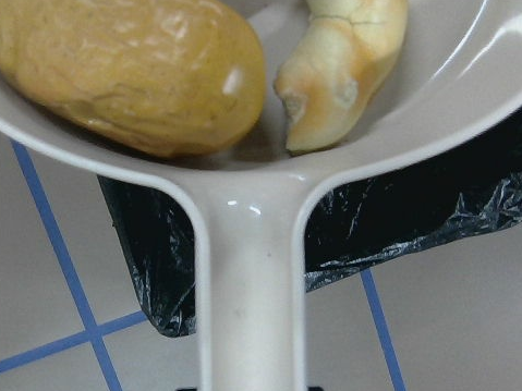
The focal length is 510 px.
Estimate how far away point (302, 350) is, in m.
0.138
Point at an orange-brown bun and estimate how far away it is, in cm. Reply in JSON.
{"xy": [123, 63], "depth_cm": 15.3}
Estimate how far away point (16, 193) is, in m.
0.400
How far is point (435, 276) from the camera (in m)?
0.448
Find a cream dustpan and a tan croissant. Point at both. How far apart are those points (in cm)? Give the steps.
Cream dustpan: at (249, 259), depth: about 13.7 cm
Tan croissant: at (347, 53), depth: about 16.5 cm
Offset in the image plane: about 7.4 cm
Depth offset = 16.5 - 13.7 = 2.8 cm
Straight-line distance = sqrt(offset in the image plane^2 + depth offset^2) = sqrt(7.4^2 + 2.8^2) = 7.9 cm
